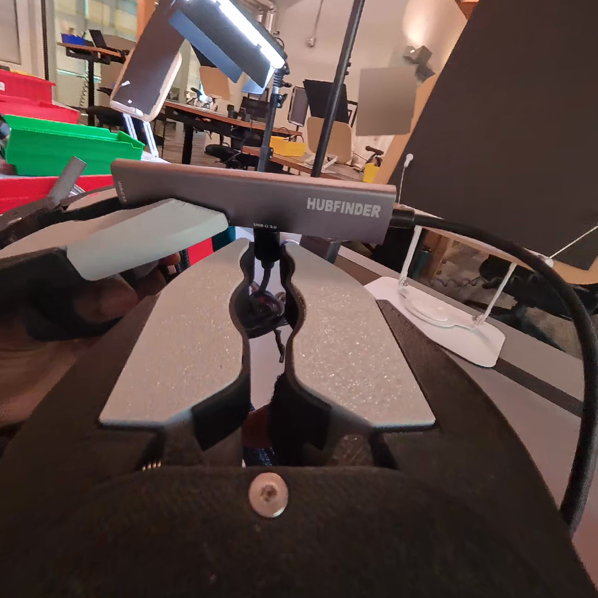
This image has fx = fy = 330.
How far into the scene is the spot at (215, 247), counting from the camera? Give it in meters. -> 0.146 m.
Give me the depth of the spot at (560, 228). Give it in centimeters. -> The spot at (560, 228) sits about 45.1 cm away.
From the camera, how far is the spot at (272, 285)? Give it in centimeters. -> It's roughly 52.7 cm from the lens.
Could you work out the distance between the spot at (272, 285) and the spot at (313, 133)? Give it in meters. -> My estimate is 1.865 m.
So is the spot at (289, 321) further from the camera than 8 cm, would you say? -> yes
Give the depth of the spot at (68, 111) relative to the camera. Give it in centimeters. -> Approximately 101.1 cm.
